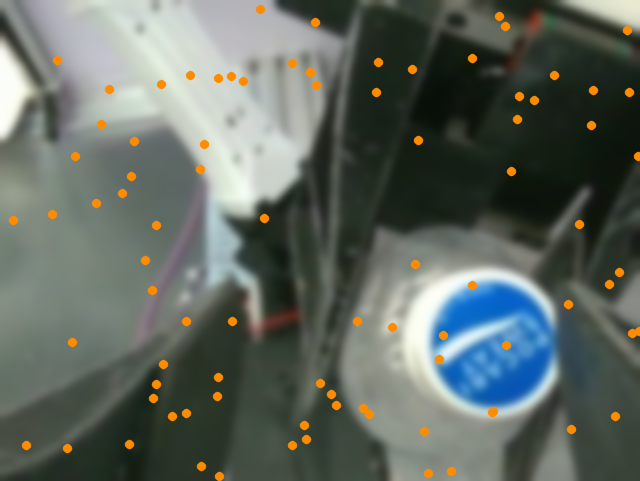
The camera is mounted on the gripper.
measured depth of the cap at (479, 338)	15.5 centimetres
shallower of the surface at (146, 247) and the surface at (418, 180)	the surface at (418, 180)
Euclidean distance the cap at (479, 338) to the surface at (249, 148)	43.0 centimetres
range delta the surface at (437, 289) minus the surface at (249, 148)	-40.7 centimetres
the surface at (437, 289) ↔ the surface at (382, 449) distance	48.4 centimetres
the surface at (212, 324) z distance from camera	12.8 centimetres
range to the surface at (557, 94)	21.3 centimetres
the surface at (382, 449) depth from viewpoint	62.0 centimetres
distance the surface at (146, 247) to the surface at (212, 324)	66.1 centimetres
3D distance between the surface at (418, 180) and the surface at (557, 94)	5.5 centimetres
